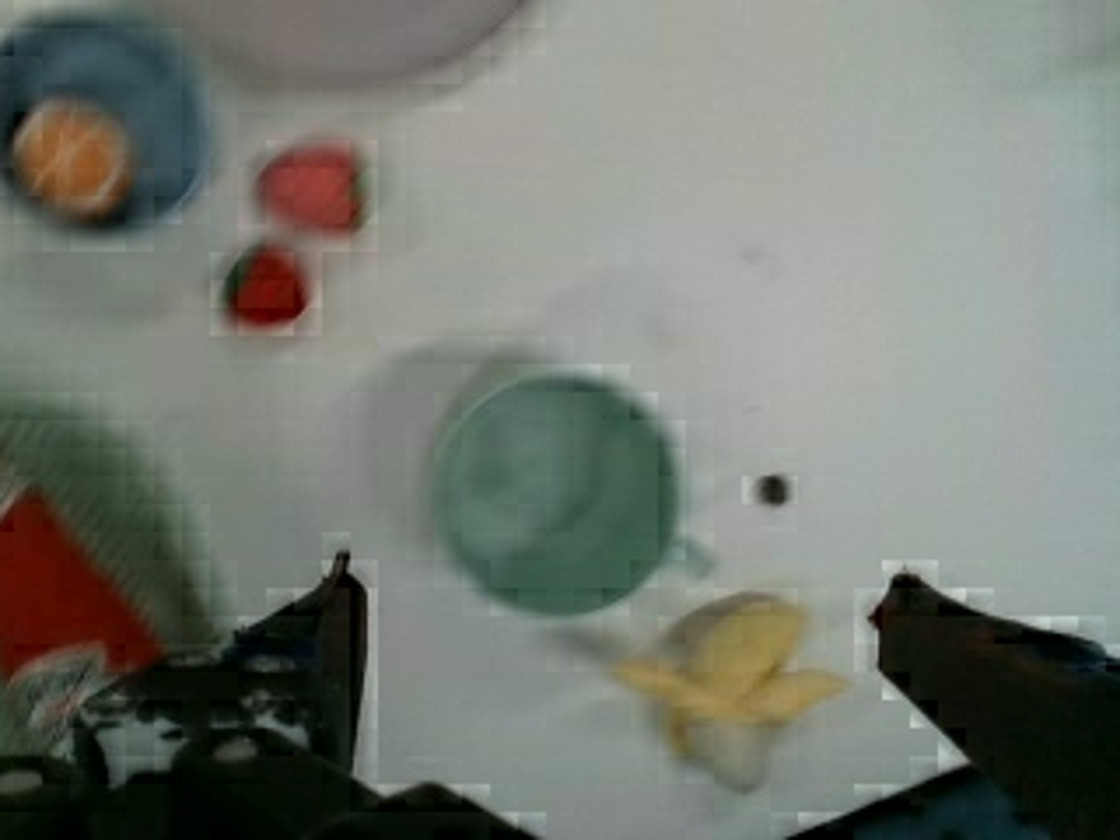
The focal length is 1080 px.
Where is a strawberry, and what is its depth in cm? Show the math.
Location: (264, 288)
Endpoints: (229, 283), (306, 283)
Span in the image = 306 - 229 = 77 px
Physical span: about 3.9 cm
Depth = focal length * physical span / span in the image = 1080 * 3.9 / 77 = 54.7 cm
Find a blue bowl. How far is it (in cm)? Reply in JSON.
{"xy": [99, 61], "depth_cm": 52.7}
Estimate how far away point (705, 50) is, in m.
0.560
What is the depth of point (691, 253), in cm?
55.7
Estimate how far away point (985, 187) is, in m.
0.555
